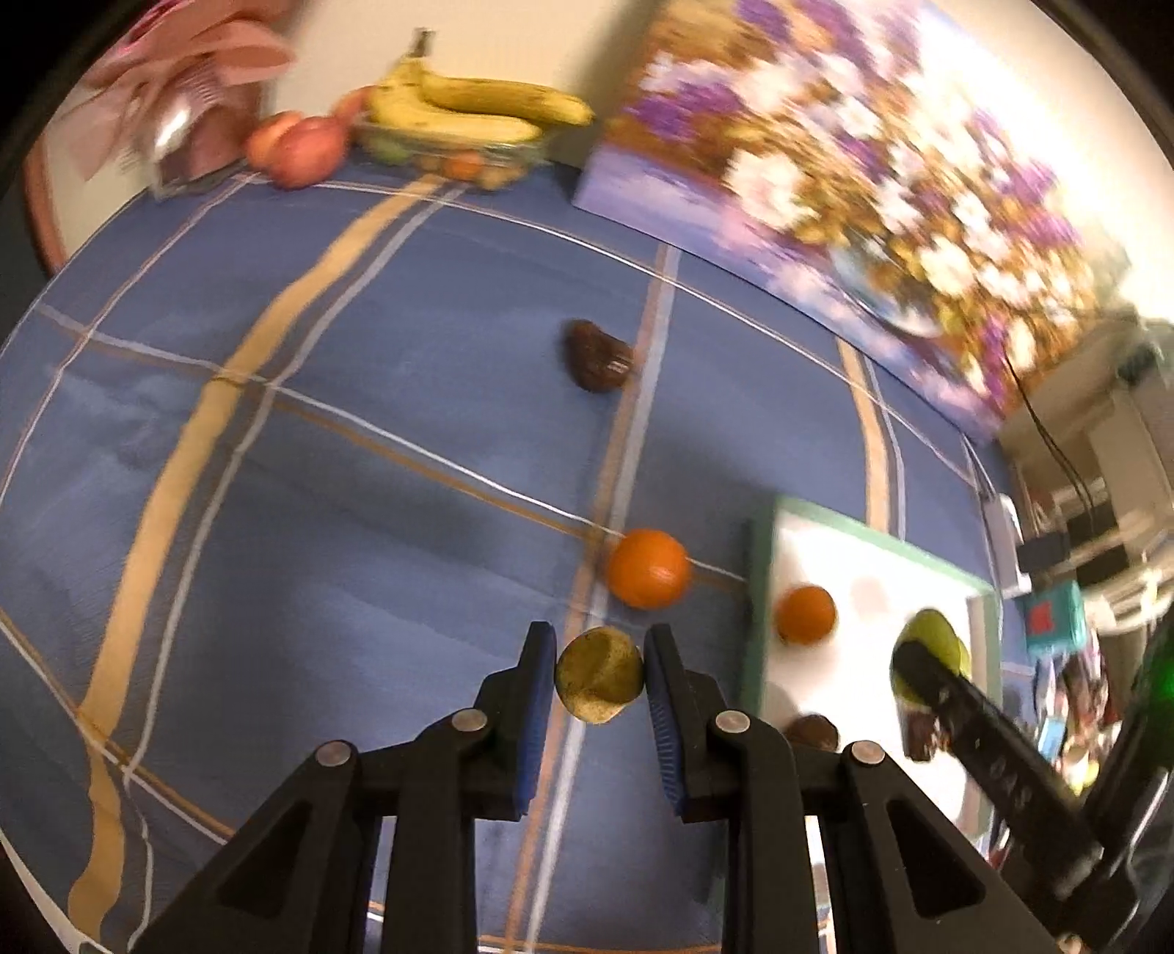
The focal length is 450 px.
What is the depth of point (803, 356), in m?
0.335
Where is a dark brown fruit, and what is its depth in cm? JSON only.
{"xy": [596, 359], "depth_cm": 23.2}
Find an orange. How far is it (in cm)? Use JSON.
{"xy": [650, 571], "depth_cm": 18.5}
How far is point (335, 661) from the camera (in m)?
0.157
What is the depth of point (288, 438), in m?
0.182
